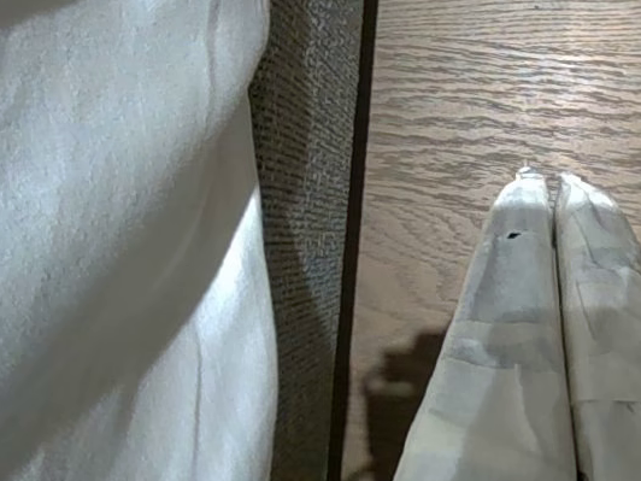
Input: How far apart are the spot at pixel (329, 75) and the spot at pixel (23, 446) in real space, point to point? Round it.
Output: About 25 centimetres.
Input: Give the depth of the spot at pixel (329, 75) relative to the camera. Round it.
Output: About 40 centimetres.
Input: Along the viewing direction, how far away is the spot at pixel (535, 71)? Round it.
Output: About 58 centimetres.
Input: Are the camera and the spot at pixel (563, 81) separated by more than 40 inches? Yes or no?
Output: No.
